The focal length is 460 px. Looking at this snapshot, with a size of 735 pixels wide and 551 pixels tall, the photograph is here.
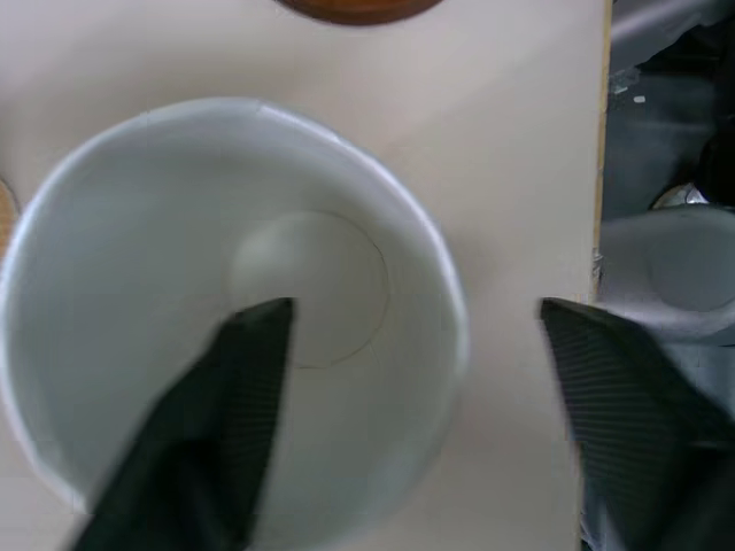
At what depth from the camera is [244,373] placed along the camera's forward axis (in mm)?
70

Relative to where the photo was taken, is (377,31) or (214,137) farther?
(377,31)

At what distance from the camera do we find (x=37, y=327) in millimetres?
77

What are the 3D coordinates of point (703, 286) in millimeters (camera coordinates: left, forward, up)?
(-211, 281, -6)

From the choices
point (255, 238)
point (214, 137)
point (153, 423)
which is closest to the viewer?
point (153, 423)

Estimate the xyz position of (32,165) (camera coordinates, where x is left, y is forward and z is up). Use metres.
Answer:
(0.131, 0.173, 0.044)

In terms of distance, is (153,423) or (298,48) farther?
(298,48)

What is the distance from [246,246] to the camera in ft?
0.51

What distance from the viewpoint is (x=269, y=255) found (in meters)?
0.16

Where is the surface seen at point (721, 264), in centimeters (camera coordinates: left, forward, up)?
(-21.6, 27.2, 0.8)

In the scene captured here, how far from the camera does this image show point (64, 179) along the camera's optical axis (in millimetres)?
73

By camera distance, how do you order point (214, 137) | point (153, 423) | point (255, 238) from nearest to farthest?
point (153, 423), point (214, 137), point (255, 238)

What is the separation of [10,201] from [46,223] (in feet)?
0.34

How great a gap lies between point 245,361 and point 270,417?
17 mm

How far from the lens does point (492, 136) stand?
17.1cm

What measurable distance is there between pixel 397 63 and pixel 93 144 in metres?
0.13

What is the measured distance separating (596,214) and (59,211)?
0.17 m

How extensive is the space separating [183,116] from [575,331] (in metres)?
0.08

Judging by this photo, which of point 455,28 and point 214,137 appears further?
point 455,28

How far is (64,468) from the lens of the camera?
75mm

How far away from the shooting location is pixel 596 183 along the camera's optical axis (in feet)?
0.56

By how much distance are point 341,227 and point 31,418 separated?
0.339ft

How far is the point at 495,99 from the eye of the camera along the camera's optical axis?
0.17 m
